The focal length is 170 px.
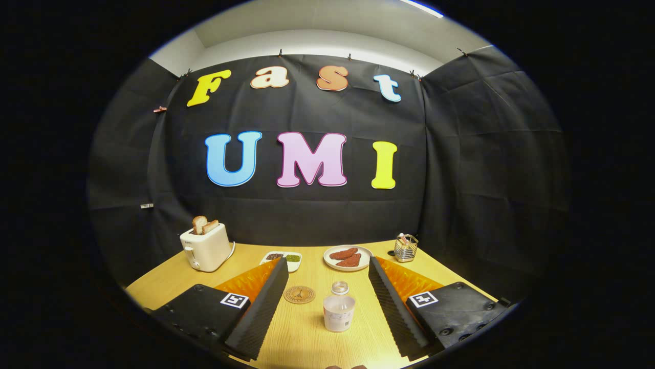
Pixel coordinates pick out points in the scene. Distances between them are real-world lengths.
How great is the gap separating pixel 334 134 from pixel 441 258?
102.2 centimetres

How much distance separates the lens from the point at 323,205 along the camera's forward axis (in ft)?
2.65

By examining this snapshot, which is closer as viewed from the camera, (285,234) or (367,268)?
(367,268)

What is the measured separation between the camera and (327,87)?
76.8cm

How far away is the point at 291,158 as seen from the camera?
766mm

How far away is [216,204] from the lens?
2.396 ft

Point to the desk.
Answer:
(312, 338)

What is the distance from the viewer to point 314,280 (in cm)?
47.5

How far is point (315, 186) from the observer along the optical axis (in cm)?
79.5

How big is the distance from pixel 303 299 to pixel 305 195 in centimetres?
53.4

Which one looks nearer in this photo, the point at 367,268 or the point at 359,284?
the point at 359,284

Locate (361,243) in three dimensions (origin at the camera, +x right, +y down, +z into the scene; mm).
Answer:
(155, 318, 850)

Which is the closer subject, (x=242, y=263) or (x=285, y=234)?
(x=242, y=263)

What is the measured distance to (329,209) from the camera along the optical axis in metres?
0.81

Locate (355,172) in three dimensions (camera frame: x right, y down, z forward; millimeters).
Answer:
(119, -104, 823)

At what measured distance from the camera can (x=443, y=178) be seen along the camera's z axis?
83.5 cm

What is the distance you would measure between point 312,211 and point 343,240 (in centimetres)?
23.7

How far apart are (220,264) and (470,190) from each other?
4.062 feet
